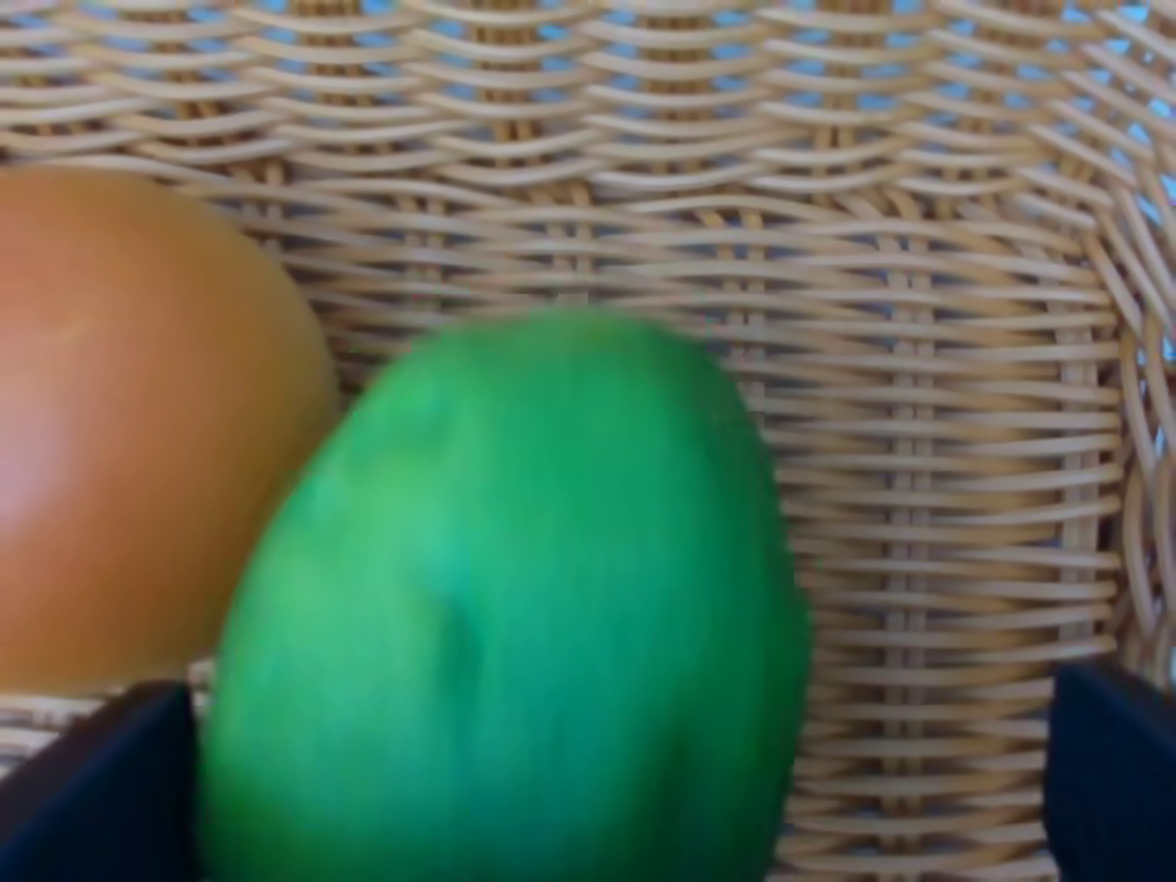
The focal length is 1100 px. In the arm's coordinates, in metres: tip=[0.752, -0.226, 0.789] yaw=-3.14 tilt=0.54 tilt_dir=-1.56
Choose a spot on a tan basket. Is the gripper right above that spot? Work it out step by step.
Tan basket: pixel (904, 203)
Where the gripper would land: (629, 732)
Error right in the image ≈ 0.045 m
Error up in the image ≈ 0.076 m
Image right, in the arm's axes = (cos(yaw), sin(yaw)) = (cos(-3.14), sin(-3.14)) = (-1.000, -0.002)
Image up, in the arm's axes = (-sin(yaw), cos(yaw)) = (0.002, -1.000)
Move = error right · image right + error up · image up = 0.045 · (-1.000, -0.002) + 0.076 · (0.002, -1.000) = (-0.045, -0.076) m
New position = tip + move = (0.752, -0.226) + (-0.045, -0.076) = (0.707, -0.302) m
Distance to move = √((-0.045)² + (-0.076)²) = 0.088 m
Lined up (within 0.02 m)? 0.088 ≥ 0.02, so no
